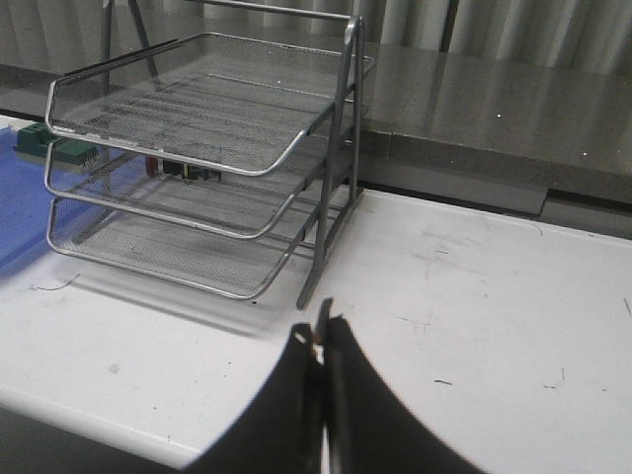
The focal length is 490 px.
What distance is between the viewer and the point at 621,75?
3.894ft

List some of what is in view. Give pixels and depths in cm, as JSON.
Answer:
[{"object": "rack", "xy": [198, 148], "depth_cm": 45.7}]

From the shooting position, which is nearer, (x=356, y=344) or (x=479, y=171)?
(x=356, y=344)

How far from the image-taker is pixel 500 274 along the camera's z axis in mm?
588

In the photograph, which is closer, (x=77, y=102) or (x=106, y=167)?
(x=77, y=102)

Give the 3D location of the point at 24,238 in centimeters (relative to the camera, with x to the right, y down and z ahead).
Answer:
(-33.7, 1.5, 57.2)

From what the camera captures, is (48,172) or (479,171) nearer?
(48,172)

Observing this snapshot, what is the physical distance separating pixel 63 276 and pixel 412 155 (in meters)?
0.47

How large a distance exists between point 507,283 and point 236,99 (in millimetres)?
387

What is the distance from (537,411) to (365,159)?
0.42 metres

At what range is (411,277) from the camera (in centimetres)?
56.9

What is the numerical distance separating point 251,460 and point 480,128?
742mm

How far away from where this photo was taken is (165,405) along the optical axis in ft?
1.30

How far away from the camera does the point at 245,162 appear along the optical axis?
43.6cm

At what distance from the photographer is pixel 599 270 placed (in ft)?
2.01

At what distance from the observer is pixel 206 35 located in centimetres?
70.4

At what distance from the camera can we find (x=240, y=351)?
45.2cm

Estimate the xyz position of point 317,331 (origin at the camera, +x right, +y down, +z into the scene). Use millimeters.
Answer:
(1, 23, 107)
